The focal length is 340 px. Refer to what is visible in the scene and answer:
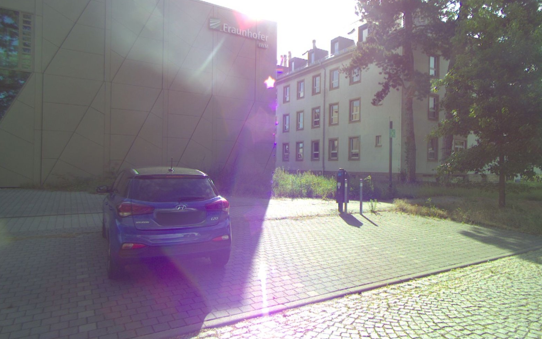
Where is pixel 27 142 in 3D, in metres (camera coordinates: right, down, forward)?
(-10.62, -1.12, 14.84)

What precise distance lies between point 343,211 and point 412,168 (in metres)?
19.8

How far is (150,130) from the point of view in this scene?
57.2 feet

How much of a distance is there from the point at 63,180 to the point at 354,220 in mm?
13268

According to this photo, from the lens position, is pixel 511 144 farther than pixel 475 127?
No

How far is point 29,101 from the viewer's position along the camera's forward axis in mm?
14812

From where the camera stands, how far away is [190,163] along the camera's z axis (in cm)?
1858

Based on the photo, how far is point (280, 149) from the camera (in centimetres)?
4266

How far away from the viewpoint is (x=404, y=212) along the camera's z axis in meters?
11.1

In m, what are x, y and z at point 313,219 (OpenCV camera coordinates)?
(1.18, 1.31, 9.23)

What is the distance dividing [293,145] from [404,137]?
1795 cm

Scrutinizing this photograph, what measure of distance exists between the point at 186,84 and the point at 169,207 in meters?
15.0

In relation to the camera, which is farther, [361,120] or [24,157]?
[361,120]

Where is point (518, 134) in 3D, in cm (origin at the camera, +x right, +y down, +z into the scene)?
(901, -123, 1219)

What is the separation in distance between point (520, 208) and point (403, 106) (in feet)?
43.2

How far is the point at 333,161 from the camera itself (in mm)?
34067

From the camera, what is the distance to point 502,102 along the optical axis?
11372 millimetres

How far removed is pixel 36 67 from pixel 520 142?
18.9 metres

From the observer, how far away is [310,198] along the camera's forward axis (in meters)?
13.8

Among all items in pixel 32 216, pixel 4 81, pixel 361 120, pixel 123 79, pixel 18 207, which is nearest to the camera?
pixel 32 216

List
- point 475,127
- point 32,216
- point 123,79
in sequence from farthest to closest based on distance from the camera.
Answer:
point 123,79 → point 475,127 → point 32,216

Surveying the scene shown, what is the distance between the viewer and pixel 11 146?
14.6 metres

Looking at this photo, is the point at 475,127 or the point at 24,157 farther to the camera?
the point at 24,157
